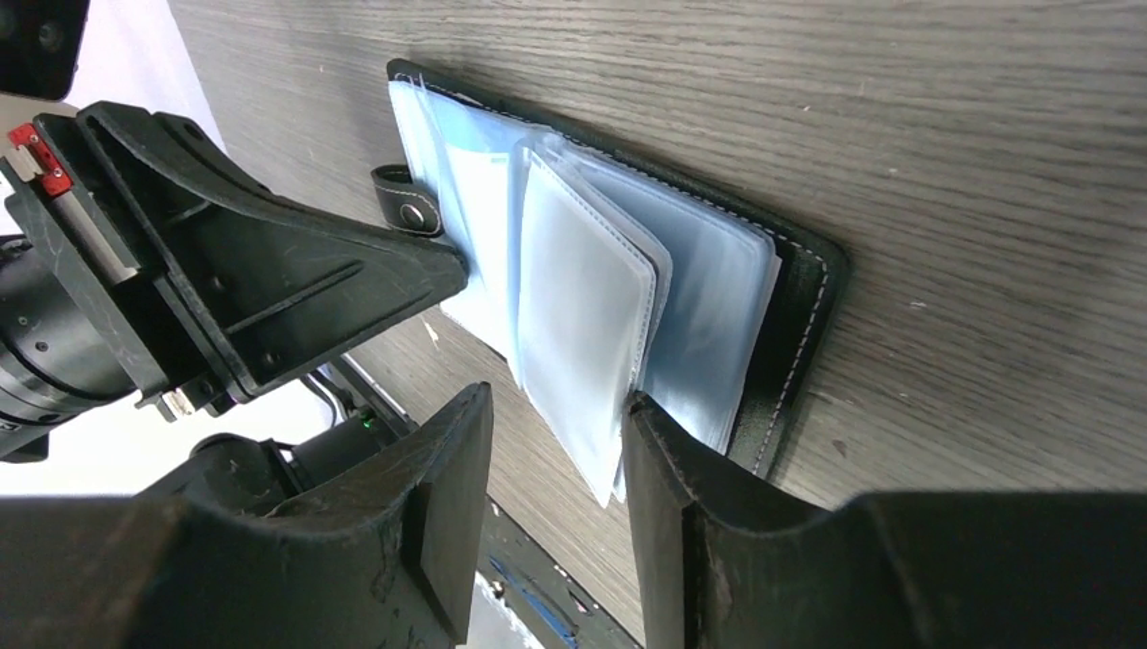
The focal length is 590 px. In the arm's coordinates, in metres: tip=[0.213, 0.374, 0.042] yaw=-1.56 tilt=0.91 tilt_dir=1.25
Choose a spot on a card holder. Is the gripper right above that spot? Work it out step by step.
Card holder: at (810, 277)
Where the gripper would land: (601, 376)
Gap right in the image ≈ 0.045 m
Gap up in the image ≈ 0.047 m
Image right, in the arm's axes = (cos(yaw), sin(yaw)) = (cos(-1.56), sin(-1.56)) = (0.011, -1.000)
Image up, in the arm's axes = (-sin(yaw), cos(yaw)) = (1.000, 0.011)
Move = gap right × image right + gap up × image up = 0.045 × (0.011, -1.000) + 0.047 × (1.000, 0.011) = (0.047, -0.044) m
New position = tip + move = (0.213, 0.374) + (0.047, -0.044) = (0.260, 0.330) m
Length of the move = √(0.047² + (-0.044)²) = 0.064 m
Lined up (within 0.02 m)? 0.064 ≥ 0.02, so no
